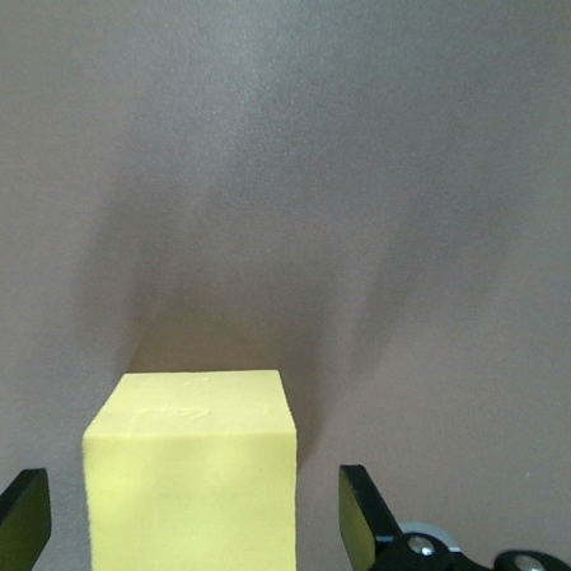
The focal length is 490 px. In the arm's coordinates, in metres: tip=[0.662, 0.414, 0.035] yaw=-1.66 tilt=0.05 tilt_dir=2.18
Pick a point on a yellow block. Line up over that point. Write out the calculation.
Yellow block: pixel (191, 469)
Where the gripper would land: (194, 476)
Offset right in the picture: about 0.001 m
Offset up in the picture: about 0.012 m
Picture right, in the arm's axes = (cos(yaw), sin(yaw)) = (cos(-1.66), sin(-1.66)) = (-0.089, -0.996)
Picture up, in the arm's axes = (-sin(yaw), cos(yaw)) = (0.996, -0.089)
Move = offset right * picture right + offset up * picture up = 0.001 * (-0.089, -0.996) + 0.012 * (0.996, -0.089) = (0.012, -0.002) m
Goal = tip + move = (0.662, 0.414) + (0.012, -0.002) = (0.674, 0.412) m
Length of the move = sqrt(0.012^2 + (-0.002)^2) = 0.012 m
Lined up already (within 0.02 m)? 0.012 < 0.02, so yes
